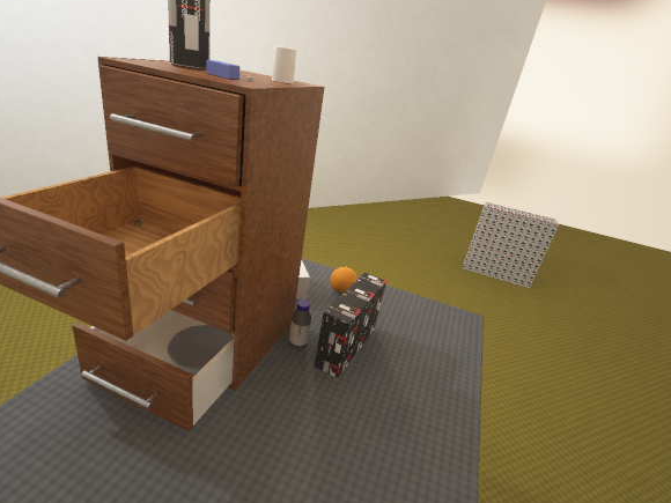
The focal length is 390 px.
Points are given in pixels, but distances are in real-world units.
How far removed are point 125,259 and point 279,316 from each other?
0.52 metres

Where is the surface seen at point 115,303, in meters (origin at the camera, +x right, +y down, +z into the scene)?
(-0.259, 0.062, 0.454)

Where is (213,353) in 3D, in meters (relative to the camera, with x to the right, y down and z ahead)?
(-0.274, 0.230, 0.872)

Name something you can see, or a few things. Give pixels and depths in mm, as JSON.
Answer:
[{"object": "bottle", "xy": [300, 325], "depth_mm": 915}, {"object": "can", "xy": [189, 26], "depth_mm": 639}, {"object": "cylinder", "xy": [284, 65], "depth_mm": 693}, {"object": "box", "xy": [348, 324], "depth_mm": 819}]

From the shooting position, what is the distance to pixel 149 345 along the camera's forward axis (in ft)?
2.85

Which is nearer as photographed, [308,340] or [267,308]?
[267,308]

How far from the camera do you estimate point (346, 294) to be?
91.7 cm

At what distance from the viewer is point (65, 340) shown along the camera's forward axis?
189.7cm

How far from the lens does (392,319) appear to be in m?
1.13

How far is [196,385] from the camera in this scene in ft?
2.21

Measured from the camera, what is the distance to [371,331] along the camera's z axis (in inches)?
41.56

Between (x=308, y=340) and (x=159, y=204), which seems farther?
(x=308, y=340)

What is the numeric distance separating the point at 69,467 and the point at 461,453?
2.261ft

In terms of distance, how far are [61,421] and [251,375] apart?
0.35m

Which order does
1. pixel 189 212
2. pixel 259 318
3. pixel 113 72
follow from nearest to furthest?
pixel 113 72 → pixel 189 212 → pixel 259 318

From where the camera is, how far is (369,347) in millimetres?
1002

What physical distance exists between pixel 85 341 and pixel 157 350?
0.566 ft

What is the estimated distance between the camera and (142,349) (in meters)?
0.85
